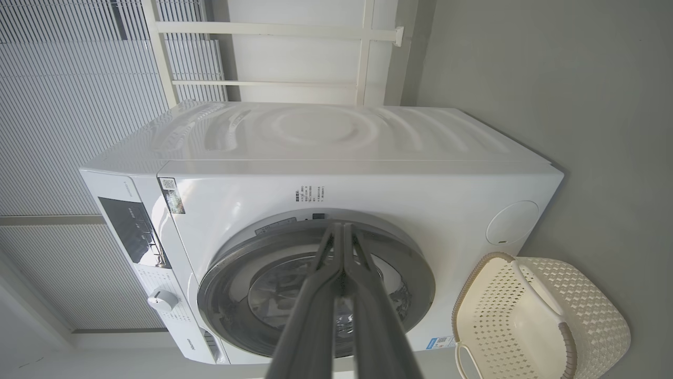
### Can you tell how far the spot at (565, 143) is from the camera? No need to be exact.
~477 mm

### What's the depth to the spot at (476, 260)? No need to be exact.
~549 mm

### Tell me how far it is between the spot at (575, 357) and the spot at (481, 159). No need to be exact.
~346 mm

